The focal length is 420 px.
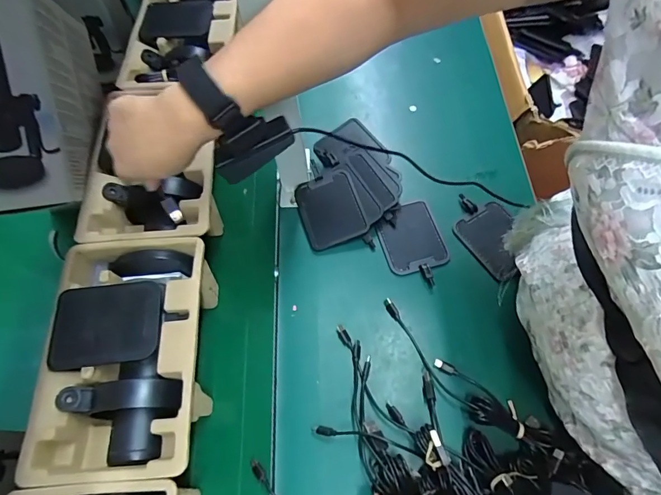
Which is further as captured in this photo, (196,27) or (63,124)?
(196,27)

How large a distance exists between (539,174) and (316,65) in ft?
1.523

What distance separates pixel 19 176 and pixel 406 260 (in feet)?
1.460

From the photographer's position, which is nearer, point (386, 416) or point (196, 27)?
point (386, 416)

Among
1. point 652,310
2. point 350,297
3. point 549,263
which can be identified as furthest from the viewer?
point 350,297

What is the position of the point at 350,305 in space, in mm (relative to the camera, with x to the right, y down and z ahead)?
(24, 71, 512)

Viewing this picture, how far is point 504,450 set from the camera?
0.436 m

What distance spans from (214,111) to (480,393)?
38.9 centimetres

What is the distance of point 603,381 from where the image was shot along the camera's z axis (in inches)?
12.18

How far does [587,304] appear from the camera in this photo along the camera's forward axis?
31.7cm

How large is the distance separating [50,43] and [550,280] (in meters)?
0.568

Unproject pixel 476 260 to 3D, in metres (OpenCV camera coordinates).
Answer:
(0.183, 0.016, 0.525)

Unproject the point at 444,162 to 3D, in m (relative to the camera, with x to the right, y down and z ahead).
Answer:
(0.168, -0.124, 0.615)

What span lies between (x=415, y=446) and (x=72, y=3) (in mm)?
724

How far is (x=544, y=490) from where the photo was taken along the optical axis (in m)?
0.383

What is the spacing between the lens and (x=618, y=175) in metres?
0.198

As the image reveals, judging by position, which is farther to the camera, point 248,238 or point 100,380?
point 248,238

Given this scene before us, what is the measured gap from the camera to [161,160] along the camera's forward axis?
34.7cm

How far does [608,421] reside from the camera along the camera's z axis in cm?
32.2

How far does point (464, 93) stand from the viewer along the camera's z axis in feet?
2.109

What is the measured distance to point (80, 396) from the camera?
38.9cm

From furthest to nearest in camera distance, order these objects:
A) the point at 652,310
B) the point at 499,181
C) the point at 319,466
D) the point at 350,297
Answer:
the point at 499,181, the point at 350,297, the point at 319,466, the point at 652,310
